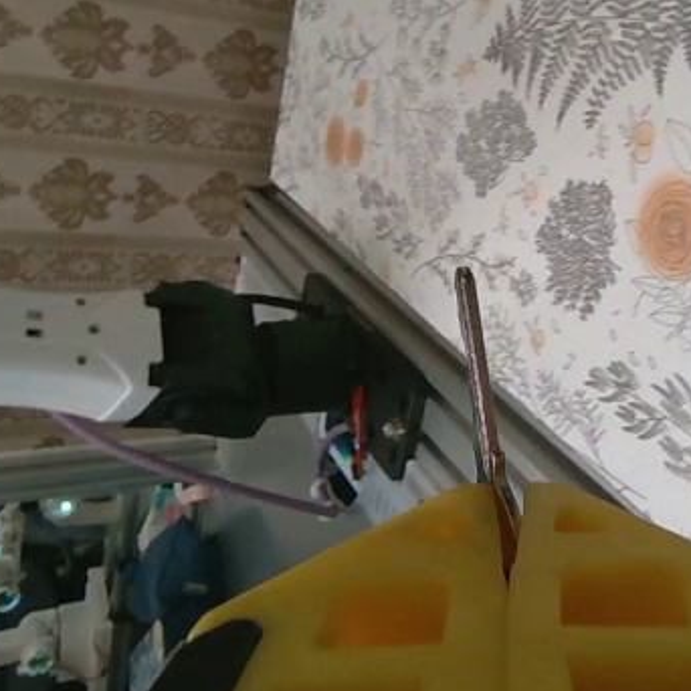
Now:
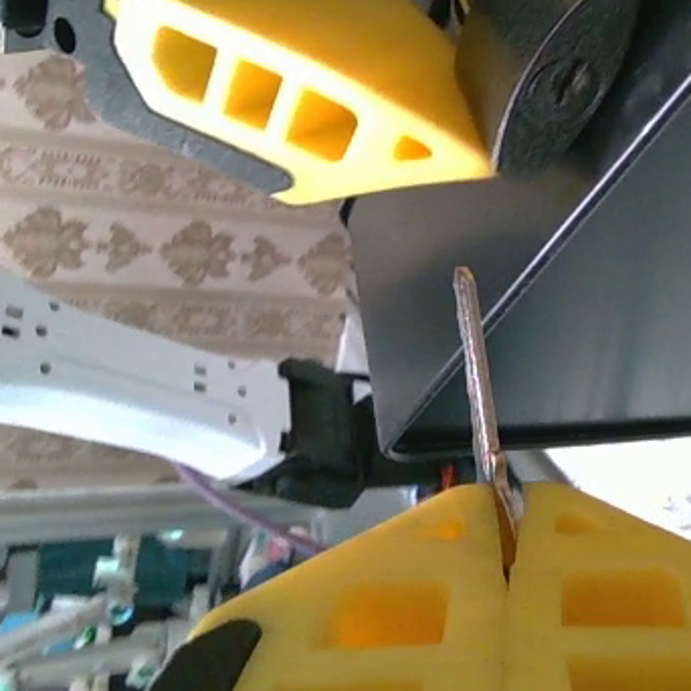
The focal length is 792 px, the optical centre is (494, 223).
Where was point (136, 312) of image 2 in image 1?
[5, 259]
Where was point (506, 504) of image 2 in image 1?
on the gripper
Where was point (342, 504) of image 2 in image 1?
[244, 433]
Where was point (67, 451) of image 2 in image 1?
out of view
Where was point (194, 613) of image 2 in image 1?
[90, 596]
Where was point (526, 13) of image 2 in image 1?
moved
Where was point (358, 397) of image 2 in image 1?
[261, 318]
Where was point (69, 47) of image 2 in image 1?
moved
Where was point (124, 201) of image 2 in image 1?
out of view
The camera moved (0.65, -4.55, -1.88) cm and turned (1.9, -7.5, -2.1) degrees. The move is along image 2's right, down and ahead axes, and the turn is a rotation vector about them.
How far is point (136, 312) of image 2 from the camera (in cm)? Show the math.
Same point in image 1: (5, 259)
Lens distortion: too large to triangulate
Depth ≈ 77.6 cm
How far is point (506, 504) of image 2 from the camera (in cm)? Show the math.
Same point in image 1: it moves with the camera, so can't triangulate
Depth ≈ 8.3 cm
